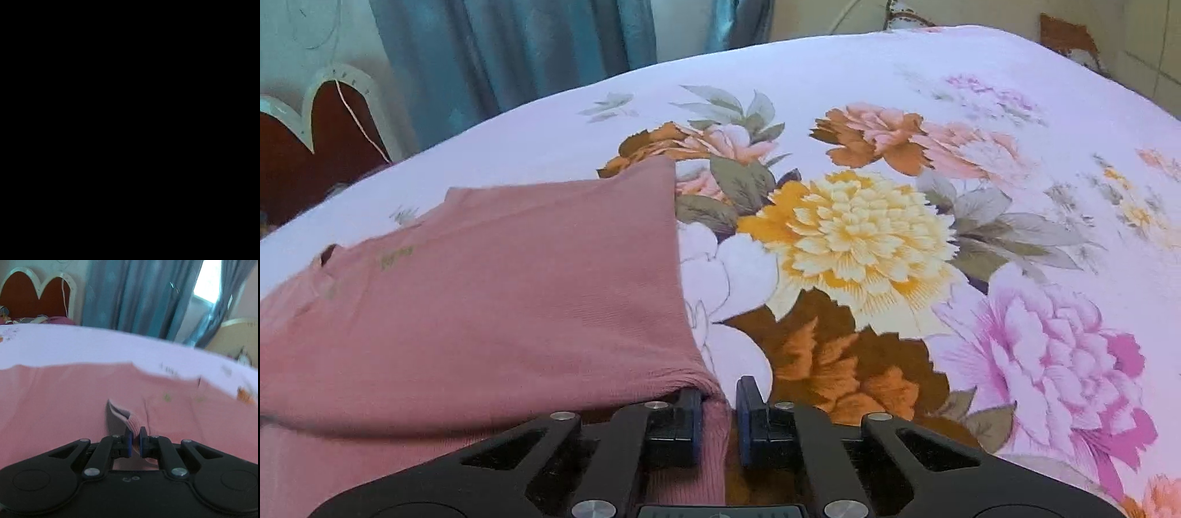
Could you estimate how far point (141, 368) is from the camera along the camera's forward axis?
306 millimetres

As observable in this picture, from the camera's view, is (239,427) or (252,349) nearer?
(239,427)

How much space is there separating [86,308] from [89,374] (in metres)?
1.067

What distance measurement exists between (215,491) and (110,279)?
124.1cm

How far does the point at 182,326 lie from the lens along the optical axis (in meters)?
1.173

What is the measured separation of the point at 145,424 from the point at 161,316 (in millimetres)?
1105

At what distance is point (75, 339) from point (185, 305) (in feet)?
3.219

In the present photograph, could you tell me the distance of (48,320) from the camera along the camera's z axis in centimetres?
103.2

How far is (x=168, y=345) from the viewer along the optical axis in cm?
43.8

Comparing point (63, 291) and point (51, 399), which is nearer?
point (51, 399)

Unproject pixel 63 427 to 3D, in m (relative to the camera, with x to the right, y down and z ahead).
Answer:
(-0.081, 0.046, 0.164)

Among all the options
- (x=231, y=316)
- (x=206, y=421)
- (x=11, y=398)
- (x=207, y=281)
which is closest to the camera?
(x=11, y=398)

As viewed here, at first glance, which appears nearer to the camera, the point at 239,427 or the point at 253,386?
the point at 239,427

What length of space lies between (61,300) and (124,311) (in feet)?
1.868

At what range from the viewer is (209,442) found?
0.617ft

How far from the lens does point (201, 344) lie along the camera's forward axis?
1157mm

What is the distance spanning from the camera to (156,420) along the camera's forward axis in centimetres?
20.2

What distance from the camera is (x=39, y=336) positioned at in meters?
0.340

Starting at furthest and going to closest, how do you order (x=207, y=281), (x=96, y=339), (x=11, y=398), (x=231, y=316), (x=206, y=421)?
1. (x=231, y=316)
2. (x=207, y=281)
3. (x=96, y=339)
4. (x=206, y=421)
5. (x=11, y=398)

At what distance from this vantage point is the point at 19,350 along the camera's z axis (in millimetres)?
274

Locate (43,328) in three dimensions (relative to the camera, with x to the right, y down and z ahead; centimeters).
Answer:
(-27.7, -19.6, 38.6)

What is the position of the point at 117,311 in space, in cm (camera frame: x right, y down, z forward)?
(-10.4, -62.9, 108.5)

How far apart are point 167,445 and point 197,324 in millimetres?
1384
